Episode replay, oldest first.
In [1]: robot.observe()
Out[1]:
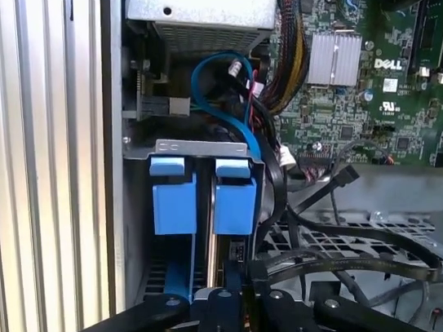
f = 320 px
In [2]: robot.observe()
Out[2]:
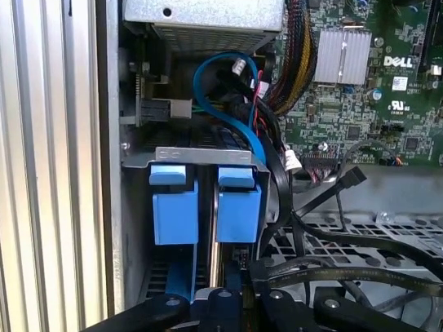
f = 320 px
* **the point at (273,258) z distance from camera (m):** 0.241
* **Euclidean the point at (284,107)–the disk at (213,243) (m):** 0.109
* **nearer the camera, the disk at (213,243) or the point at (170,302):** point at (170,302)
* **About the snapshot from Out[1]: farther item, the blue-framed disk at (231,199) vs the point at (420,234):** point at (420,234)
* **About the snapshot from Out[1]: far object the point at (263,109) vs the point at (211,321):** point at (263,109)
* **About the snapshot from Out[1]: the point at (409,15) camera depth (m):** 0.284
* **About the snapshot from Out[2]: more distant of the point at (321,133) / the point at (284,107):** point at (321,133)
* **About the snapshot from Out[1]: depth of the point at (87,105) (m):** 0.293
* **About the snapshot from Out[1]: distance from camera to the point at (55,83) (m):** 0.287
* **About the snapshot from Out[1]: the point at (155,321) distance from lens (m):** 0.097
